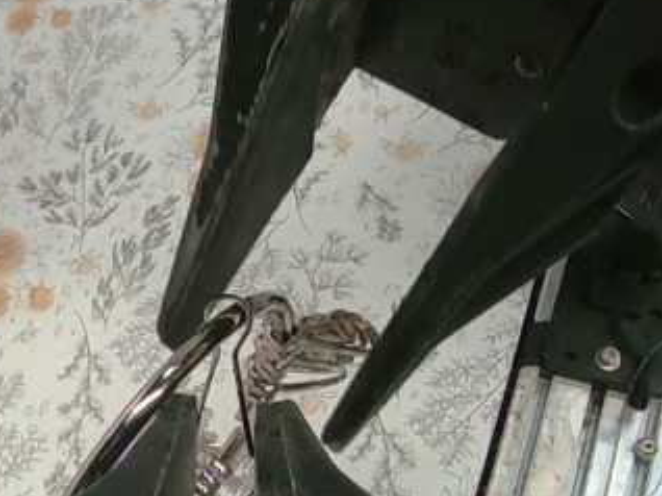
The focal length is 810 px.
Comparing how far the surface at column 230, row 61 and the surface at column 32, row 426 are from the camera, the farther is the surface at column 32, row 426.
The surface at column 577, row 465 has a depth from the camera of 460 mm.
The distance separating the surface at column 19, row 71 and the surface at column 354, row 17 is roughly 582 mm.
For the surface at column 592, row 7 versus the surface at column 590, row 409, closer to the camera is the surface at column 592, row 7.
